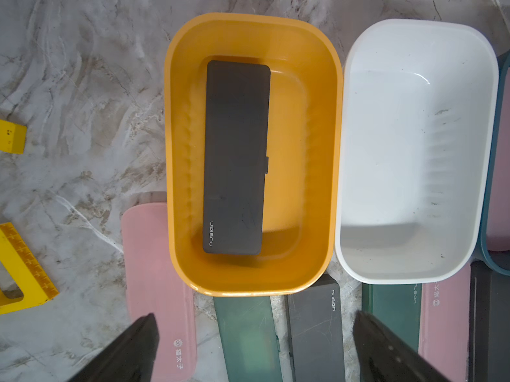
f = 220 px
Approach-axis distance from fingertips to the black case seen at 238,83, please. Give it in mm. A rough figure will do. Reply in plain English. Moving straight along its axis, the tool tip reaches the level of the black case seen at 238,83 after 192 millimetres.
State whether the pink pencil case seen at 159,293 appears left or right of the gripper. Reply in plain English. To center on the pink pencil case seen at 159,293, the arm must translate left.
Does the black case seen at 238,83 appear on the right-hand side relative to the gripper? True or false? False
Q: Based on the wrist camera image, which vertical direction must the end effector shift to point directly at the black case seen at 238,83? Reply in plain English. To face the black case seen at 238,83 head-on, the arm should shift in its camera frame up.
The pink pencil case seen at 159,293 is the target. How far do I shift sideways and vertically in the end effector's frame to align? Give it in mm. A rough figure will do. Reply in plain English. Aligning the claw with the pink pencil case seen at 159,293 in the end effector's frame takes 117 millimetres left and 123 millimetres down.
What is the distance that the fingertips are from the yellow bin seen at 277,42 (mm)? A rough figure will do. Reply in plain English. Distance from the claw tips to the yellow bin seen at 277,42 is estimated at 233 millimetres.
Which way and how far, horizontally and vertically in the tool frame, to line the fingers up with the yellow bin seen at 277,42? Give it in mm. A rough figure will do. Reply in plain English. The alignment correction needed for the yellow bin seen at 277,42 in the gripper's frame is 21 millimetres right and 122 millimetres up.
